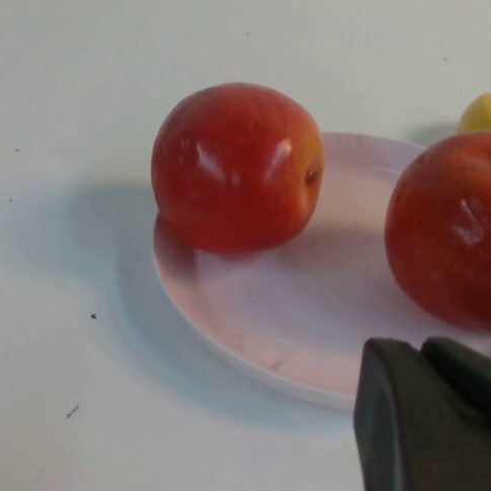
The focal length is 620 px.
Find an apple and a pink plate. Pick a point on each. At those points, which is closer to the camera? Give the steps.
Apple: pixel (446, 207), depth ≈ 23.4 cm
Pink plate: pixel (289, 312), depth ≈ 27.6 cm
Comparison: 23.4 < 27.6
Answer: apple
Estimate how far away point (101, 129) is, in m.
0.399
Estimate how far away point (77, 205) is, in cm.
34.0
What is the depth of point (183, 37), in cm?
50.3
